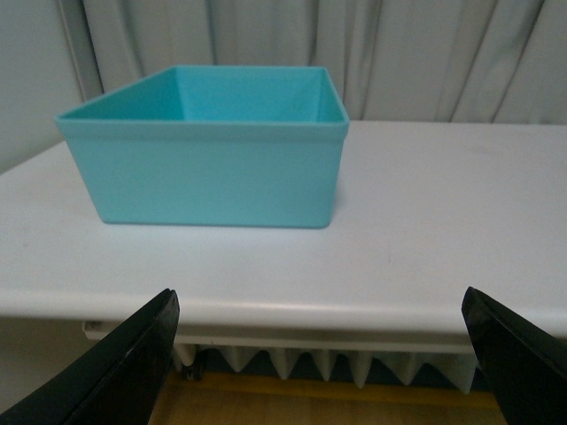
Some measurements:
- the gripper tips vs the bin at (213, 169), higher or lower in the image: lower
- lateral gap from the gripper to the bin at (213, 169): 0.072m left
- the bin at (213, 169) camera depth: 0.323m
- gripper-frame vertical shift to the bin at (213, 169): 0.054m down
